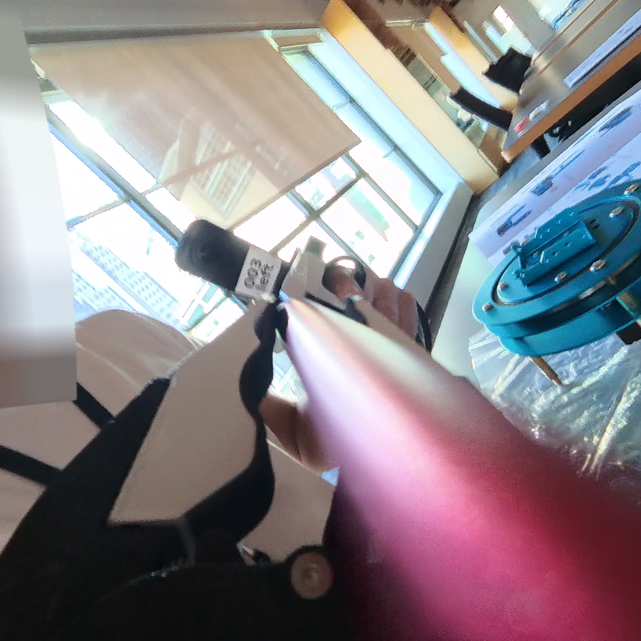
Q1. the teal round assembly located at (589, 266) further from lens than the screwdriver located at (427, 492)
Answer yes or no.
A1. Yes

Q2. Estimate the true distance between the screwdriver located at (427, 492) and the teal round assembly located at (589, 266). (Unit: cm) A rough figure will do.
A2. Approximately 19 cm.

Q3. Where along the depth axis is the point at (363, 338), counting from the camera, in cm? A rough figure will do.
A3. Roughly 10 cm from the viewpoint.

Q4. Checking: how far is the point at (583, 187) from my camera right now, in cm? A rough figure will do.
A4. 48 cm or so.

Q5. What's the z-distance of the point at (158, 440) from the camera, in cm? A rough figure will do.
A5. I'd say 7 cm.

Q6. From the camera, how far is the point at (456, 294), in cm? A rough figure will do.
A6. Approximately 56 cm.

